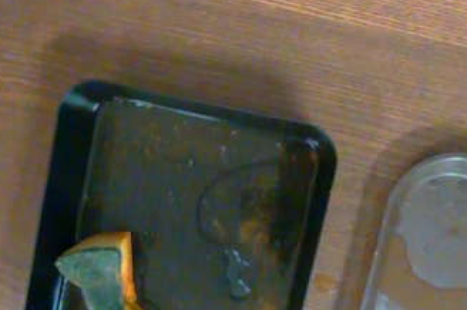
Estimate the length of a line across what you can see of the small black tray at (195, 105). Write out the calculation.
Real span ≈ 19.3 cm
Opposite edges: (36, 246), (302, 302)
Span in the image = √((302 − 36)² + (302 − 246)²) = 272 px
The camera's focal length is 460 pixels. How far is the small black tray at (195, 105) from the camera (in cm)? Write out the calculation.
Distance from the camera = focal length × real span ÷ span in the image = 460 × 19.3 ÷ 272 = 32.6 cm
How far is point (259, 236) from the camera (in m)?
0.34
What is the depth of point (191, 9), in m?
0.34
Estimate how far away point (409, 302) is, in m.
0.33
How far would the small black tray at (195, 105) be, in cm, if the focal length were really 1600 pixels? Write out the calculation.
Distance from the camera = focal length × real span ÷ span in the image = 1600 × 19.3 ÷ 272 = 113.5 cm
